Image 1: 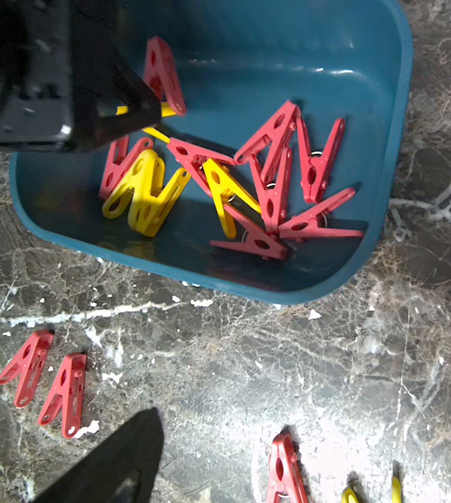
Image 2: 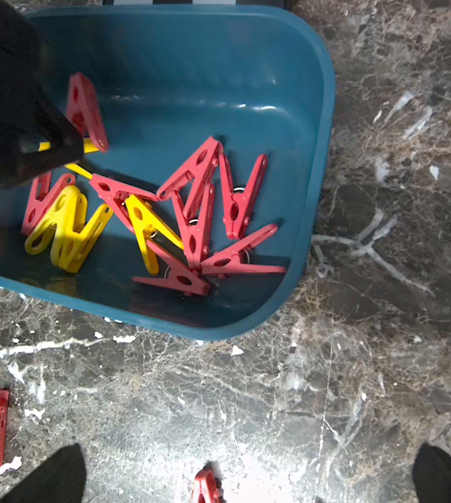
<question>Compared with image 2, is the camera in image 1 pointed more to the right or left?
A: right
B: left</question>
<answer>B: left</answer>
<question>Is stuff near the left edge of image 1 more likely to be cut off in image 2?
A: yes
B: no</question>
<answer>A: yes</answer>
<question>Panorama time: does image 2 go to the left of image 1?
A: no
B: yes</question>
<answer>A: no</answer>
